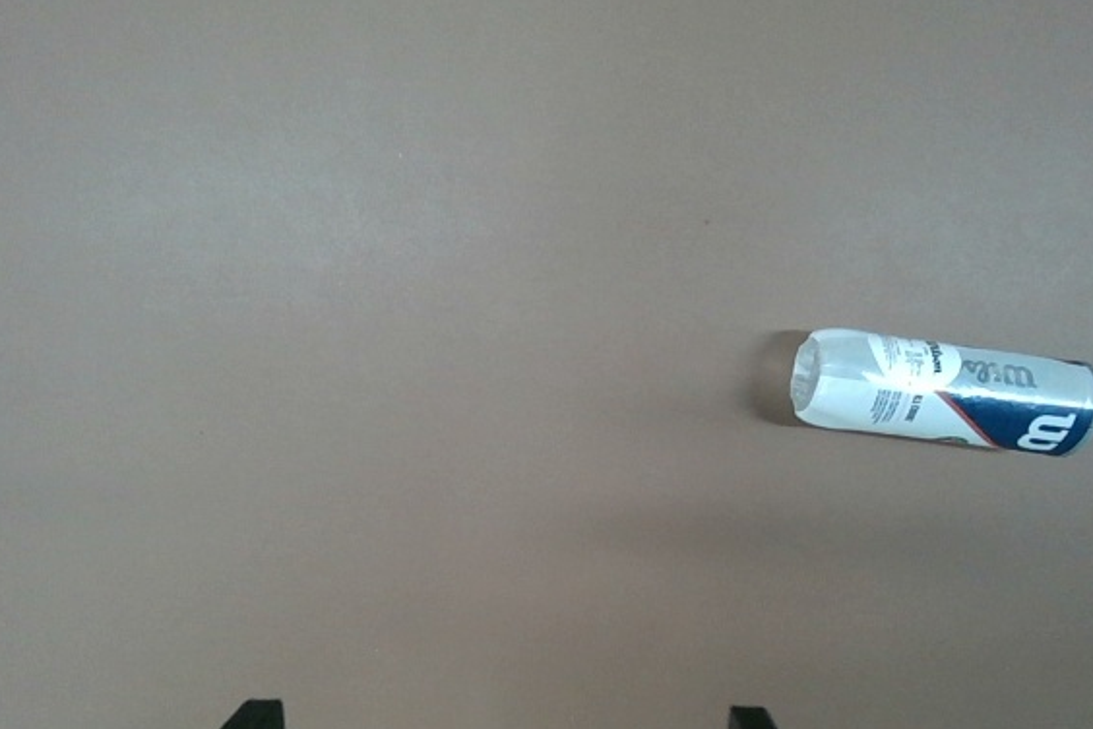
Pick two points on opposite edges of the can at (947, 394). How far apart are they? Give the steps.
Actual span ~ 7.1 cm
Edges: (942, 440), (954, 346)
Span in the image = sqrt((954 - 942)**2 + (440 - 346)**2) = 95 px
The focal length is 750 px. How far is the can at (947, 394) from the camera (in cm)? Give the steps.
Distance from the camera = focal length * actual span / span in the image = 750 * 7.1 / 95 = 56.1 cm
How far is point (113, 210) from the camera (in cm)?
57.6
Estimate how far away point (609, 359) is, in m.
0.606
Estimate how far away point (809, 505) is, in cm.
63.6
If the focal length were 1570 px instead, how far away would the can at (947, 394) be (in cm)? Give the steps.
Distance from the camera = focal length * actual span / span in the image = 1570 * 7.1 / 95 = 117.3 cm
